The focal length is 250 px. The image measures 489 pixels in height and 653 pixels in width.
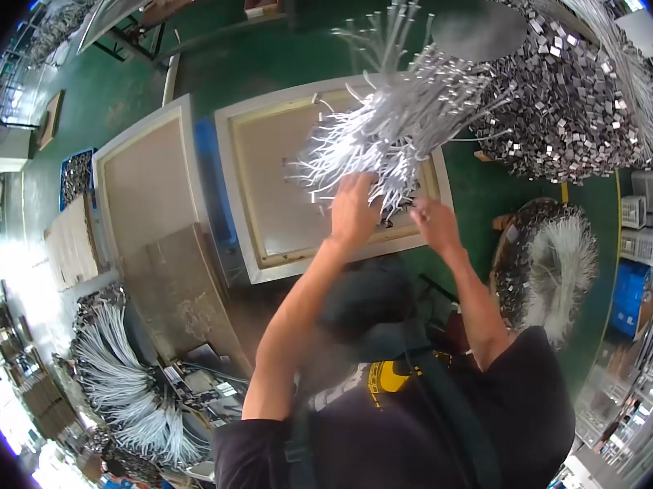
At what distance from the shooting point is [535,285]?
1123mm

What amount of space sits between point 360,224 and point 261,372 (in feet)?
0.893

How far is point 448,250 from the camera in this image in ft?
1.353

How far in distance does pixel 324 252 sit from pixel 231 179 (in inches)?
17.58

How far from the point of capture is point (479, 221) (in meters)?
1.389

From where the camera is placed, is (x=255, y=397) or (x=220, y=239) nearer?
(x=255, y=397)

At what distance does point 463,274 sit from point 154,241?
81.6cm

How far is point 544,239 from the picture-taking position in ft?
3.702

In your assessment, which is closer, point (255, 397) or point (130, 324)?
point (255, 397)

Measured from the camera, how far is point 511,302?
1.156 meters

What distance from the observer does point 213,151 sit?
2.191 feet

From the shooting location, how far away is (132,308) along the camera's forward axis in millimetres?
685

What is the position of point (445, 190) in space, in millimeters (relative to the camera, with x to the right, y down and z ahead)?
(352, -161, 672)

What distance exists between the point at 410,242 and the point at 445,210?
1.040ft

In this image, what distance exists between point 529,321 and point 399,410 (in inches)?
63.25

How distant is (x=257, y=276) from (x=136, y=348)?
65.2 cm

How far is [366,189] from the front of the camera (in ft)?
1.315

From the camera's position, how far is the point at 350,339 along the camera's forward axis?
1.154ft

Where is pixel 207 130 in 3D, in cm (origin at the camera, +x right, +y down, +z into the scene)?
(-37.0, -34.8, 65.3)

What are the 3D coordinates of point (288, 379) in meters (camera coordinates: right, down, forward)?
(-0.053, 0.180, 0.299)
